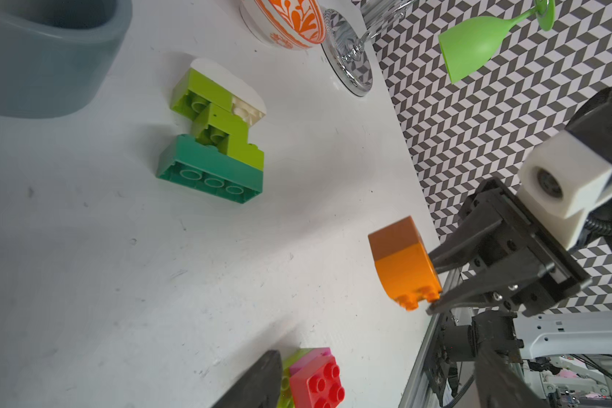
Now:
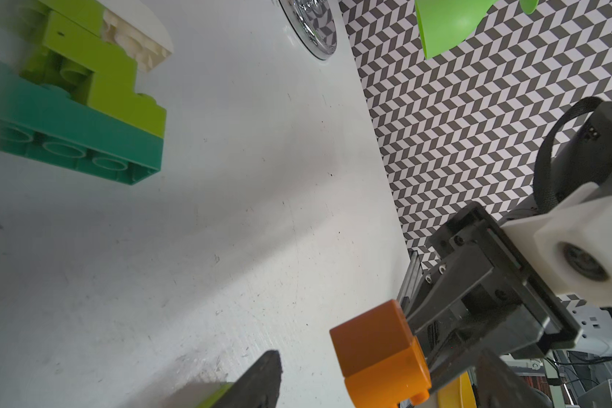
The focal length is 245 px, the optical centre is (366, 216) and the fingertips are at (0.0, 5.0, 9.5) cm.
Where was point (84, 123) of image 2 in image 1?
[225, 165]
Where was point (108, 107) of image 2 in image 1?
[235, 154]
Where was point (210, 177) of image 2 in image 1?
[287, 196]
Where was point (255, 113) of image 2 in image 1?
[313, 147]
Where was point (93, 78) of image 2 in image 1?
[228, 138]
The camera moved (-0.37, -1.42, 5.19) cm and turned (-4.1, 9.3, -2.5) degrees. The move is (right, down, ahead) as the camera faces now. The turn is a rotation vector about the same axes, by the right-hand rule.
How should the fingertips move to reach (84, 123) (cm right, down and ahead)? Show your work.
Same point in image 1: (225, 165)
Lens distortion: small
Without the rotation = (225, 165) rotated by (4.1, -9.3, 2.5) degrees = (166, 131)
Disparity in x = 166 - 84 = 82 px
Pixels from centre = 166 - 366 = -200 px
Depth = (focal length * move right - pixels from centre * move ahead) / disparity = (245 * (-0.37) - (-200) * 5.19) / 82 = (-90.65 - (-1038)) / 82 = 947.35 / 82 = 11.6 cm
Right of the camera ≈ -13.4 cm
Down from the camera ≈ -4.2 cm
Offset = (right, down, depth) - fingertips = (-13.4, -4.2, 11.6) - (0.0, 5.0, 9.5) = (-13.4, -9.2, 2.1) cm
Between the fingers? no
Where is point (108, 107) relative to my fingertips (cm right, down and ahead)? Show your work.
Same point in image 1: (235, 154)
Lens distortion: small
Without the rotation = (235, 154) rotated by (4.1, -9.3, 2.5) degrees = (178, 119)
Disparity in x = 178 - 108 = 70 px
Pixels from centre = 178 - 366 = -188 px
Depth = (focal length * move right - pixels from centre * move ahead) / disparity = (245 * (-0.37) - (-188) * 5.19) / 70 = (-90.65 - (-975.72)) / 70 = 885.07 / 70 = 12.6 cm
Right of the camera ≈ -13.4 cm
Down from the camera ≈ -5.3 cm
Offset = (right, down, depth) - fingertips = (-13.4, -5.3, 12.6) - (0.0, 5.0, 9.5) = (-13.4, -10.3, 3.1) cm
Between the fingers? no
